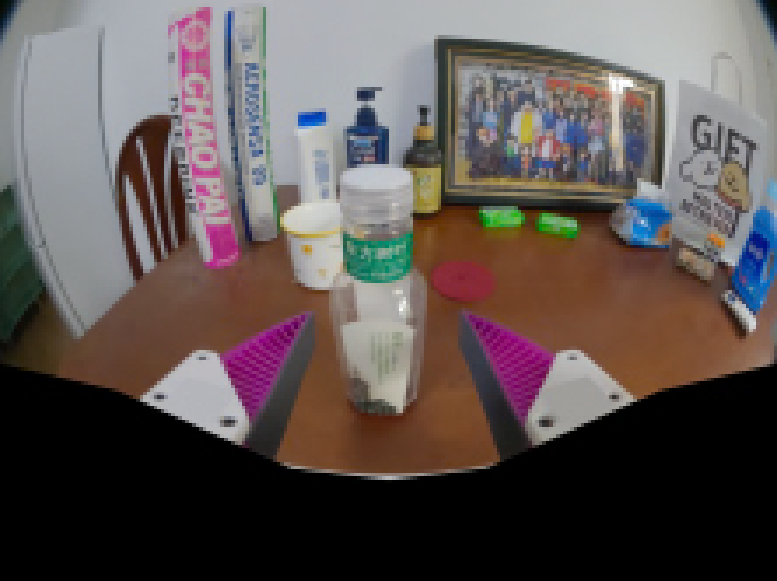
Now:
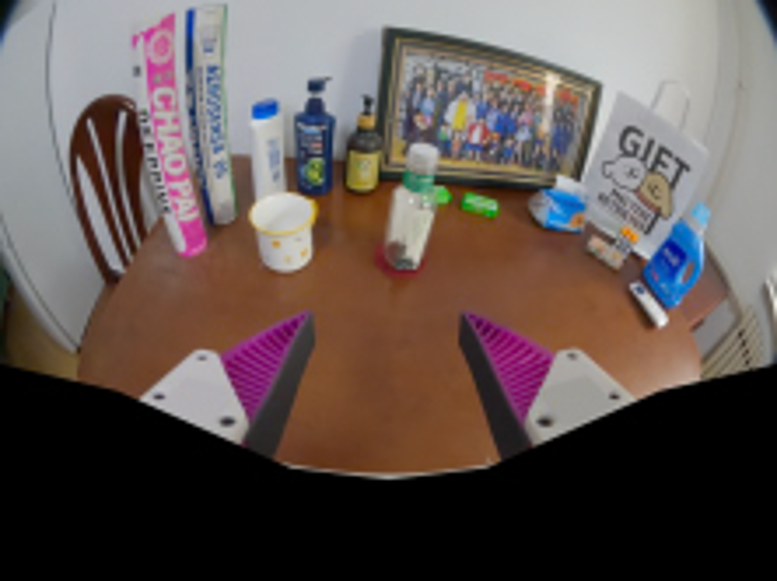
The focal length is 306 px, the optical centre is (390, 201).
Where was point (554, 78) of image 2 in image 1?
[616, 80]
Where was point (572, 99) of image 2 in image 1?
[638, 103]
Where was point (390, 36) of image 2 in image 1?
[442, 47]
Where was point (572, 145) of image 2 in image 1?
[647, 156]
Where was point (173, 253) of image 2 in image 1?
[199, 263]
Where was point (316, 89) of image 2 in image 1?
[366, 97]
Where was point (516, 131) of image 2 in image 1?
[588, 142]
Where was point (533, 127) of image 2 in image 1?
[605, 137]
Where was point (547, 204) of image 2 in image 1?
[631, 217]
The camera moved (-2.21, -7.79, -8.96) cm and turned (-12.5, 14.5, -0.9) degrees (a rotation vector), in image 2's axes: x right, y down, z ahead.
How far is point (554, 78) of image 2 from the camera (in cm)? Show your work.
Match in image 1: (616, 80)
Lens distortion: too large to triangulate
Depth ≈ 63.7 cm
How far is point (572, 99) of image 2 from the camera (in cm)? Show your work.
Match in image 1: (638, 103)
Lens distortion: too large to triangulate
Depth ≈ 67.0 cm
